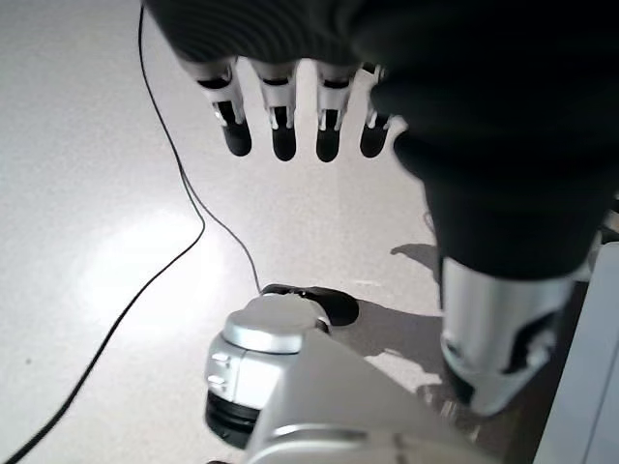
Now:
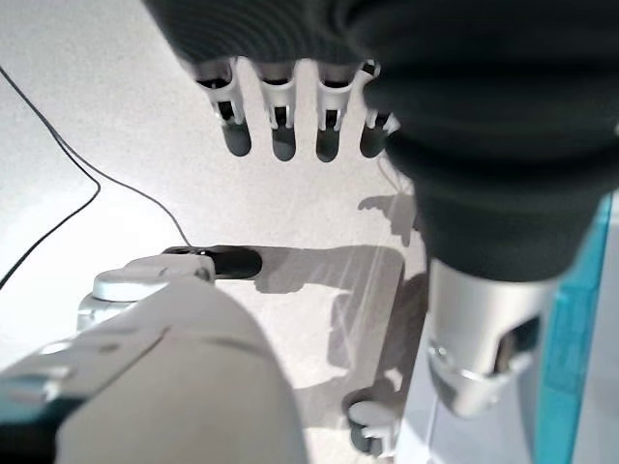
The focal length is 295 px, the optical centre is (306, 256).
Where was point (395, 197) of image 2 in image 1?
hidden
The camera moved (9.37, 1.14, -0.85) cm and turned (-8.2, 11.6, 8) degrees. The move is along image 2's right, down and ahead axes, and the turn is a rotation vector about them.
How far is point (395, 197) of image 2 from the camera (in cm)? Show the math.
Same point in image 1: hidden, so can't triangulate
Depth ≈ 63.2 cm
